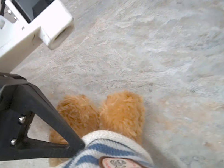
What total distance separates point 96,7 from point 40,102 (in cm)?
45.7

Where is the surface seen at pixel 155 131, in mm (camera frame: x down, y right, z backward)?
(66, 59, -275)

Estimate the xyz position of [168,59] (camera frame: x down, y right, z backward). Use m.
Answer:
(-0.037, 0.095, -0.368)

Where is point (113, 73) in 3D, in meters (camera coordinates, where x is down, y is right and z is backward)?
(-0.015, -0.002, -0.369)

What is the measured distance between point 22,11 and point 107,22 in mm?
362

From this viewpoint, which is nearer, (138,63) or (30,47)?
(30,47)

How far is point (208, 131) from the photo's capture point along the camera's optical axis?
266 mm

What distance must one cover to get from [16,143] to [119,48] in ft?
1.00

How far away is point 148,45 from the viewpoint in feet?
1.33

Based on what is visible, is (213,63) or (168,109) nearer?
(168,109)

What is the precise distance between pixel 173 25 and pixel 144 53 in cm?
9.0

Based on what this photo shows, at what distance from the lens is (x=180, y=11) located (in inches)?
17.94

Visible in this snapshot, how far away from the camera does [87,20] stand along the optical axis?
0.52m

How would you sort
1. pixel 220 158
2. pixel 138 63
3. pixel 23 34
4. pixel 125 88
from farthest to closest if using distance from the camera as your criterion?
pixel 138 63 > pixel 125 88 > pixel 220 158 > pixel 23 34

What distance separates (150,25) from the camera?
44.6cm

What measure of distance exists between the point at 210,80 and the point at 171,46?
98 mm

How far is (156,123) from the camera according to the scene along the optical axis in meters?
0.28

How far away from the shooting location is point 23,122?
0.15m

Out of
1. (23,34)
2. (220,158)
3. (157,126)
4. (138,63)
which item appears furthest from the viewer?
(138,63)

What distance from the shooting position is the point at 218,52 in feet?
1.17

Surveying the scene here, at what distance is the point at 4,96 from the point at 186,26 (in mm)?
381

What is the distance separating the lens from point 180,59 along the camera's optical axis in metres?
0.36

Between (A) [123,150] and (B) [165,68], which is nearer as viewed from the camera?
(A) [123,150]
